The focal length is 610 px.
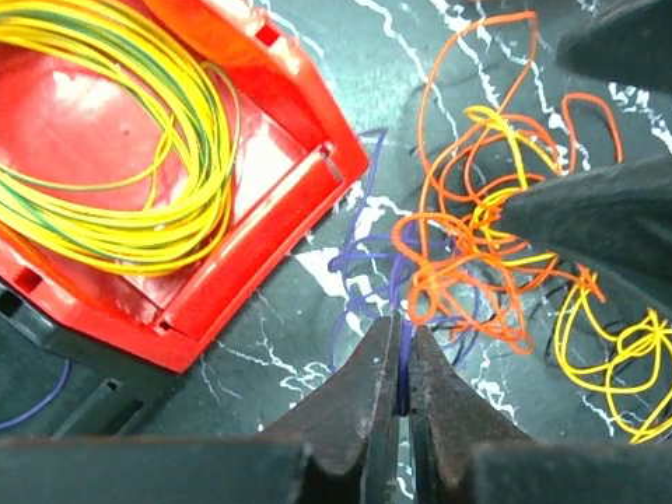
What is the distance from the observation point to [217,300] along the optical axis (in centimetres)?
25.1

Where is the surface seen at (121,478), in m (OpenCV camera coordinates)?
(-0.011, 0.012, 0.034)

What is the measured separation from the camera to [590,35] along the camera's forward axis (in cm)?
17.6

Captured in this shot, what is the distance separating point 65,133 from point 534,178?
0.22m

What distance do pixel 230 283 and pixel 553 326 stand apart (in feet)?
0.54

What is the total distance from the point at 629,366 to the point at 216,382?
0.21 meters

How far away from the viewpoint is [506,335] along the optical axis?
11.83 inches

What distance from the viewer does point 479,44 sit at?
302 mm

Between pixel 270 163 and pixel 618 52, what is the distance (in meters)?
0.16

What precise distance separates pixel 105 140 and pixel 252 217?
3.32 inches

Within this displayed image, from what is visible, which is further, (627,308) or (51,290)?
(627,308)

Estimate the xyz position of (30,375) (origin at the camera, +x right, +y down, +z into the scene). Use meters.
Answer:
(-0.132, 0.054, 0.279)

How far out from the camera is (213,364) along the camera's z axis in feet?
0.95

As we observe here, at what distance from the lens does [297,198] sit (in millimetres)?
253

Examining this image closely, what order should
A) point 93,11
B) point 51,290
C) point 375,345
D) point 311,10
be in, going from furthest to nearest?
point 311,10, point 93,11, point 51,290, point 375,345

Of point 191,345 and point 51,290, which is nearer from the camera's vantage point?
point 51,290

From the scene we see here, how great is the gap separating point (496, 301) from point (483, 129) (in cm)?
8.8

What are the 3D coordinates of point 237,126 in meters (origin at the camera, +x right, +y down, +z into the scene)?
(-0.041, -0.054, 0.268)

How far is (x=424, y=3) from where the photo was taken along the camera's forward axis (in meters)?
0.30

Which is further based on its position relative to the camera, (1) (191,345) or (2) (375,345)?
(1) (191,345)

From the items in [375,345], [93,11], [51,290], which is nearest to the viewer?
[375,345]

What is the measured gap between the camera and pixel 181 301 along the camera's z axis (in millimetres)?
243

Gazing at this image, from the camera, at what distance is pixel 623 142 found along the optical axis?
307 mm
